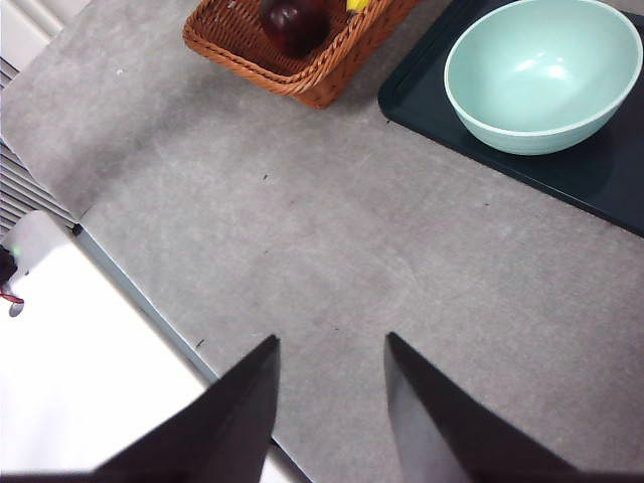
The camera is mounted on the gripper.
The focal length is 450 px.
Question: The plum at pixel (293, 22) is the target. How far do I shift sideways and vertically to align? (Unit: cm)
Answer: 3.5 centimetres left; 10.8 centimetres up

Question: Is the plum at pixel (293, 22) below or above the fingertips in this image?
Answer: above

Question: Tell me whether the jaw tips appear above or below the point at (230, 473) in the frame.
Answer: above

